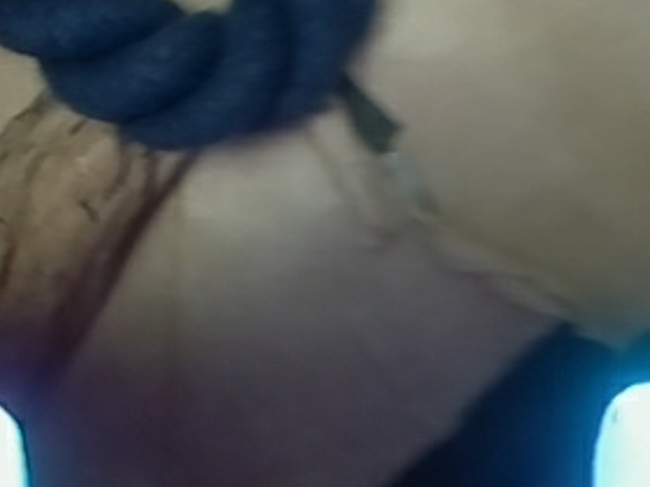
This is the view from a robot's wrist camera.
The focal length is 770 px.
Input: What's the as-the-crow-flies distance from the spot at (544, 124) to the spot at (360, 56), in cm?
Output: 2.9 cm.
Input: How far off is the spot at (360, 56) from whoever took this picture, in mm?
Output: 110 mm.
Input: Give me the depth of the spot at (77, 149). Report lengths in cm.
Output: 9.8 cm.
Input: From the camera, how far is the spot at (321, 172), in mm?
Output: 111 mm.
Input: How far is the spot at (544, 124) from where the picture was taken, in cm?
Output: 11.2 cm.
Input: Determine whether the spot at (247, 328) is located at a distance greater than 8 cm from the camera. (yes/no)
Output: Yes.
